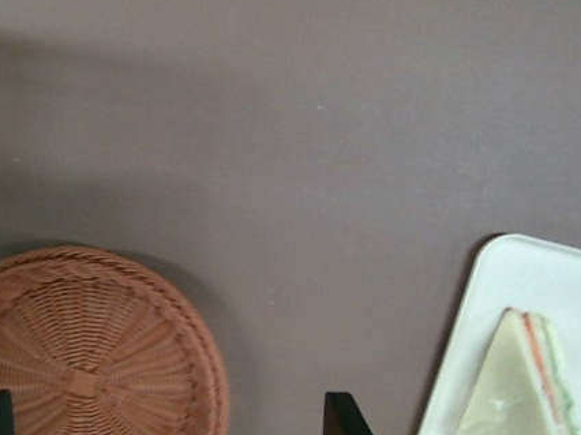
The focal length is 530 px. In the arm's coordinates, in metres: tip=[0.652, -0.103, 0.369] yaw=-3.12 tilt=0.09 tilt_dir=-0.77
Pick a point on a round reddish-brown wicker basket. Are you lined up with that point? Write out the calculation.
Round reddish-brown wicker basket: pixel (107, 359)
Where the gripper would land: (222, 242)
Error right in the picture: about -0.117 m
Error up in the picture: about -0.117 m
Picture right, in the arm's axes = (cos(yaw), sin(yaw)) = (cos(-3.12), sin(-3.12)) = (-1.000, -0.022)
Picture up, in the arm's axes = (-sin(yaw), cos(yaw)) = (0.022, -1.000)
Move = error right * picture right + error up * picture up = -0.117 * (-1.000, -0.022) + (-0.117) * (0.022, -1.000) = (0.114, 0.120) m
New position = tip + move = (0.652, -0.103) + (0.114, 0.120) = (0.766, 0.017) m
Distance to move = sqrt(0.114^2 + 0.120^2) = 0.166 m
Lined up (within 0.02 m)? 0.166 >= 0.02, so no
